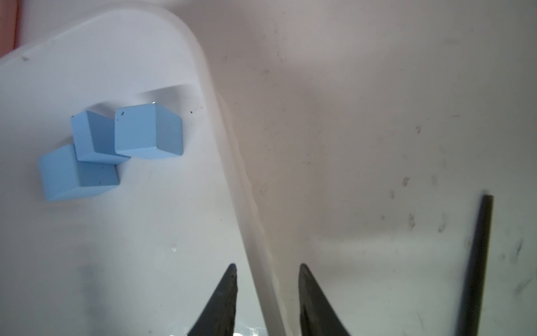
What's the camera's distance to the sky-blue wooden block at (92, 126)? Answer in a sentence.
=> The range from the camera to the sky-blue wooden block at (92, 126) is 13.1cm.
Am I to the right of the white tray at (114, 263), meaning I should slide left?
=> Yes
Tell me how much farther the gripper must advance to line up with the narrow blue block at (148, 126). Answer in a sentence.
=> The forward distance from the fingertips along the gripper's pointing direction to the narrow blue block at (148, 126) is 5.7cm.
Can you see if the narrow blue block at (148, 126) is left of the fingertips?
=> Yes
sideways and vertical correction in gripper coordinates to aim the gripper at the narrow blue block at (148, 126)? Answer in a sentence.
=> The in-plane displacement from the gripper axis to the narrow blue block at (148, 126) amounts to 7.8cm to the left and 5.4cm up.
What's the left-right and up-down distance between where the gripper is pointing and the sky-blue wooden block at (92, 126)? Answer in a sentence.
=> The planar move that aligns the end effector with the sky-blue wooden block at (92, 126) is 12.3cm to the left and 5.2cm up.
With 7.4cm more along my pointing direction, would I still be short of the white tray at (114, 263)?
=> No
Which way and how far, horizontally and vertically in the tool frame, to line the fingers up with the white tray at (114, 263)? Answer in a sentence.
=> In the gripper's frame, pointing the fingers straight at the white tray at (114, 263) calls for a shift of 12.3cm to the left and 4.4cm down.
